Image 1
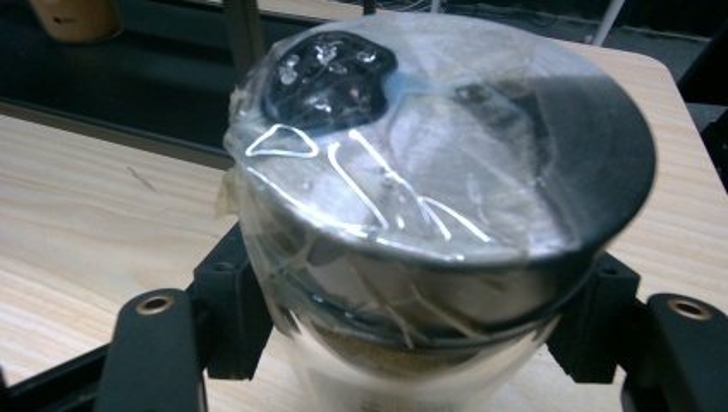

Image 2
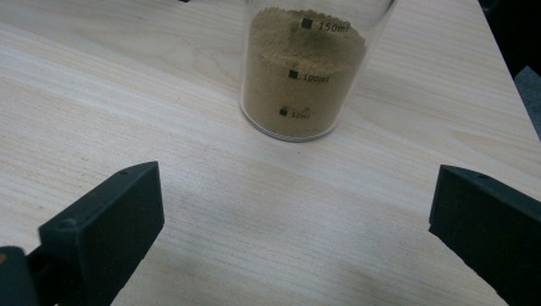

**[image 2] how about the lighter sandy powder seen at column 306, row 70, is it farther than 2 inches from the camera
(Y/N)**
Y

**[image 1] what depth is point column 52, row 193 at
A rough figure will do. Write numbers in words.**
eight inches

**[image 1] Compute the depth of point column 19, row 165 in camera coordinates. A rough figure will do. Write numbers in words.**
nine inches

